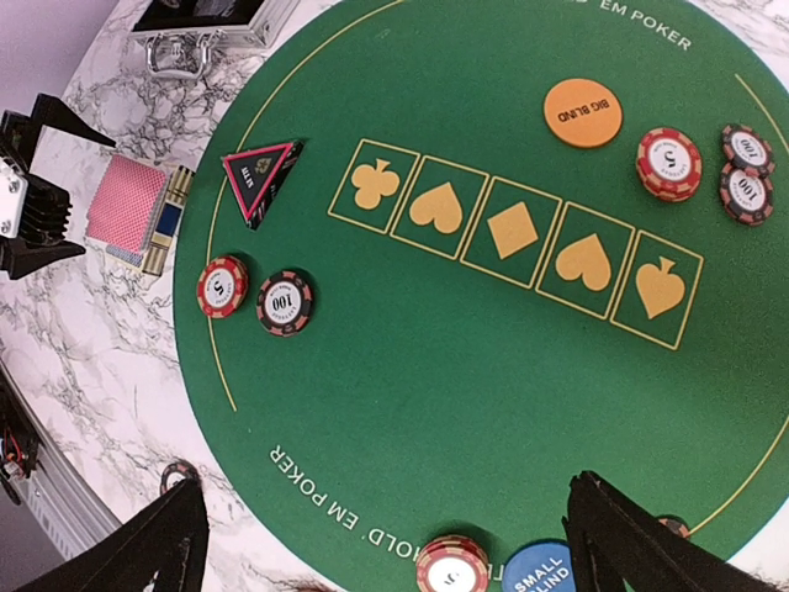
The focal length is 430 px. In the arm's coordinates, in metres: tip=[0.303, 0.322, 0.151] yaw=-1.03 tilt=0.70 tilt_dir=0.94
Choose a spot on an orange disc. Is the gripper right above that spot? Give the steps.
Orange disc: at (584, 116)
Spot straight below the gripper: (465, 428)
Error right in the image ≈ 0.085 m
Error up in the image ≈ 0.176 m
Image right, in the arm's axes = (cos(yaw), sin(yaw)) = (cos(-1.03), sin(-1.03)) = (0.515, -0.857)
Image up, in the arm's axes = (-sin(yaw), cos(yaw)) = (0.857, 0.515)
Move = error right × image right + error up × image up = 0.085 × (0.515, -0.857) + 0.176 × (0.857, 0.515) = (0.195, 0.018) m
New position = tip + move = (0.303, 0.322) + (0.195, 0.018) = (0.498, 0.340) m
Distance to move = √(0.195² + 0.018²) = 0.196 m
Lined up (within 0.02 m)? 0.196 ≥ 0.02, so no
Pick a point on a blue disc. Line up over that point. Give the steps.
Blue disc: at (540, 567)
Spot straight below the gripper: (465, 428)
Error right in the image ≈ 0.044 m
Error up in the image ≈ -0.084 m
Image right, in the arm's axes = (cos(yaw), sin(yaw)) = (cos(-1.03), sin(-1.03)) = (0.515, -0.857)
Image up, in the arm's axes = (-sin(yaw), cos(yaw)) = (0.857, 0.515)
Move = error right × image right + error up × image up = 0.044 × (0.515, -0.857) + (-0.084) × (0.857, 0.515) = (-0.049, -0.081) m
New position = tip + move = (0.303, 0.322) + (-0.049, -0.081) = (0.254, 0.241) m
Distance to move = √((-0.049)² + (-0.081)²) = 0.095 m
Lined up to begin with (within 0.02 m)? 0.095 ≥ 0.02, so no
